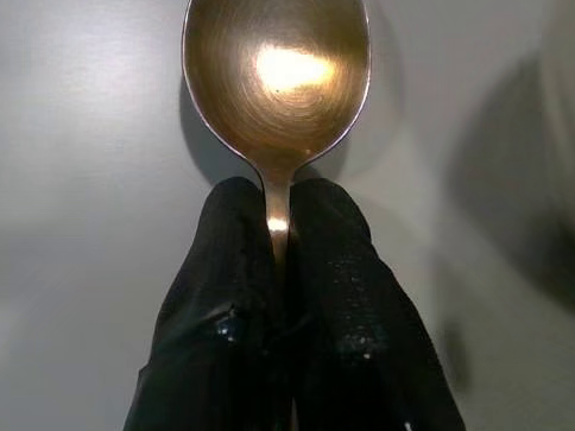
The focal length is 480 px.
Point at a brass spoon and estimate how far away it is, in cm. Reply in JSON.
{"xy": [275, 25], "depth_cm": 10.8}
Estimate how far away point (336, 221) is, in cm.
8.4
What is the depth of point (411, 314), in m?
0.065
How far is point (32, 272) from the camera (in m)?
0.112
